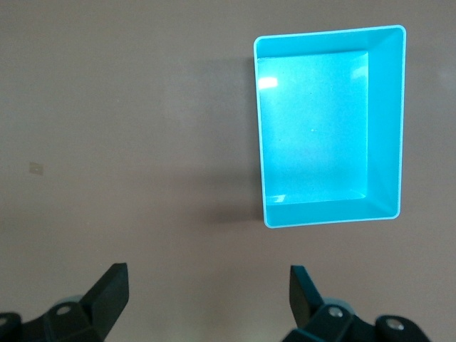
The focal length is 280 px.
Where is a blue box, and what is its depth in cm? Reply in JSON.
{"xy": [385, 121], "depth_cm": 50.0}
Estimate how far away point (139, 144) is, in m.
0.559
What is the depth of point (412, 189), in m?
0.570
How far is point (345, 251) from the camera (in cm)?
59.4
